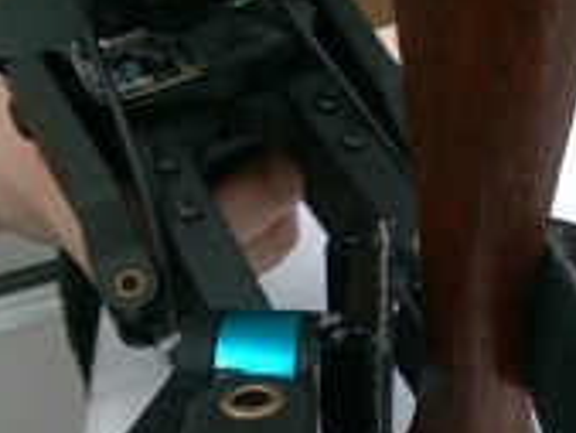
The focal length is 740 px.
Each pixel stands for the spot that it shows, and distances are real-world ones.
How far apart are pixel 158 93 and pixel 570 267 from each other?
99 mm

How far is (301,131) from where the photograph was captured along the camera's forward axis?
0.581 feet

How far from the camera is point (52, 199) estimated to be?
0.210 metres

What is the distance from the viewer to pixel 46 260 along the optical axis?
1527 millimetres

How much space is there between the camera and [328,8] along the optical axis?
0.570 feet

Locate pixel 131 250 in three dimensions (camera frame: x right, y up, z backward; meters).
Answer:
(-0.030, -0.007, -0.148)

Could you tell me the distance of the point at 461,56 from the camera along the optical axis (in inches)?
2.91

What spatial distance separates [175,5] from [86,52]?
2.2 cm

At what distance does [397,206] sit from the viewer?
6.42 inches

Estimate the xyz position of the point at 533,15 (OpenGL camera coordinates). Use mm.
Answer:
(24, 20, -70)

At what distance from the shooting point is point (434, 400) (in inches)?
3.84

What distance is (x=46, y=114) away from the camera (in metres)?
0.158

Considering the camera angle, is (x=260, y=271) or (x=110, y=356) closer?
(x=260, y=271)

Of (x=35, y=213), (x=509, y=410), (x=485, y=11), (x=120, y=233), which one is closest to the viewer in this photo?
(x=485, y=11)

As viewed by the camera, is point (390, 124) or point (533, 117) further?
point (390, 124)

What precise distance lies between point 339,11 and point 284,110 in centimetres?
2.6

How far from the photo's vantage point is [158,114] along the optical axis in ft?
0.531

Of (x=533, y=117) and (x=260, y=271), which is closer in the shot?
(x=533, y=117)

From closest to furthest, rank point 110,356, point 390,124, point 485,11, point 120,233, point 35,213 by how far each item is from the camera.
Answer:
point 485,11, point 120,233, point 390,124, point 35,213, point 110,356

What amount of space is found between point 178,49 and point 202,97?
0.011m

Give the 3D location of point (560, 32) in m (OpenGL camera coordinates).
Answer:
(0.027, 0.019, -0.072)

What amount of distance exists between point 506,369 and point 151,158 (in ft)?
0.298

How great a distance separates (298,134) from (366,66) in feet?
0.074
